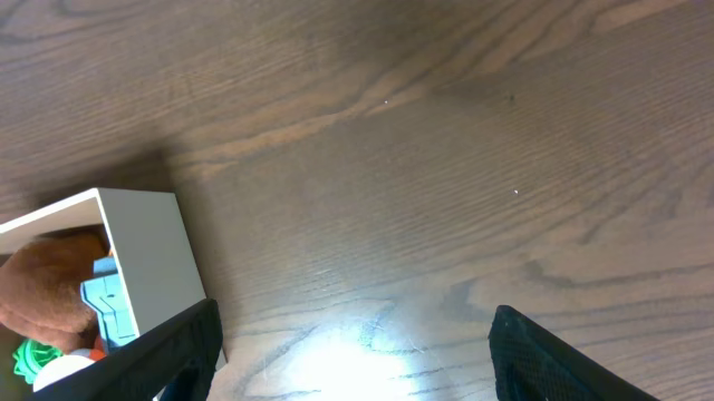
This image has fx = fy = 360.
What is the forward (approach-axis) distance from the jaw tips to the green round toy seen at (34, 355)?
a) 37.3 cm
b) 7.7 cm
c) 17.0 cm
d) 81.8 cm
c
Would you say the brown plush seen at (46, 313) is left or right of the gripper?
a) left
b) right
a
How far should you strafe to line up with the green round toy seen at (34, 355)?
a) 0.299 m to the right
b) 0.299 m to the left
b
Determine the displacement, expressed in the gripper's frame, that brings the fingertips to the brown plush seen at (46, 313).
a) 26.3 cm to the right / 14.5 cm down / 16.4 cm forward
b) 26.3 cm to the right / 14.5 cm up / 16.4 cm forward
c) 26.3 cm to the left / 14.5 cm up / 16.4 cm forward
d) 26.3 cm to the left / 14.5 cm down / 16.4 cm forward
d
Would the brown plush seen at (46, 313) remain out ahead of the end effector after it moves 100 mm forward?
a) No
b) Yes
b
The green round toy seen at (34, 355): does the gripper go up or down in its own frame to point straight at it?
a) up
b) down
b
